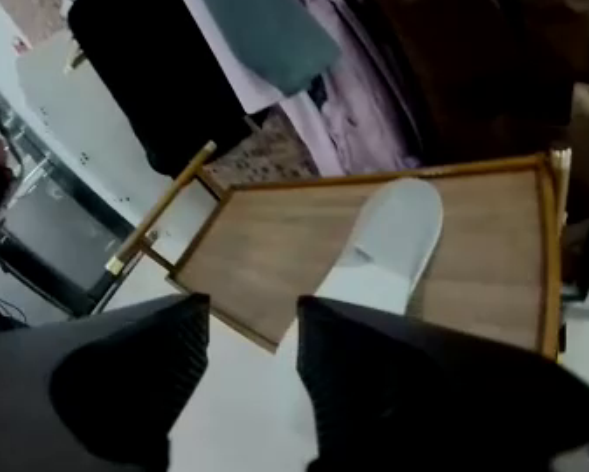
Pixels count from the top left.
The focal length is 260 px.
[request] Quick one: depth of pixel (467, 226) (feet)?
[reply] Around 1.0 feet.
[request] Along the viewing direction, how far away is the slipper near (388, 238) (feet)?
[reply] Around 1.1 feet.
[request] In terms of depth, which comes first from the camera: the shelf near (483, 245) or pixel (37, 189)?
[reply] The shelf near (483, 245).
[request] Of pixel (44, 102) and pixel (107, 194), which one is farther from the camera?
[reply] Pixel (107, 194).
[request] Estimate the camera's range to pixel (97, 243). Report lengths in feet.
[reply] Around 7.6 feet.
[request] How far off is pixel (27, 159) from whoever took this picture (feet)?
[reply] Around 5.4 feet.
[request] Taking depth into account, what's the distance between the slipper near (388, 238) and the shelf near (483, 245) (feet)?
[reply] Around 0.4 feet.
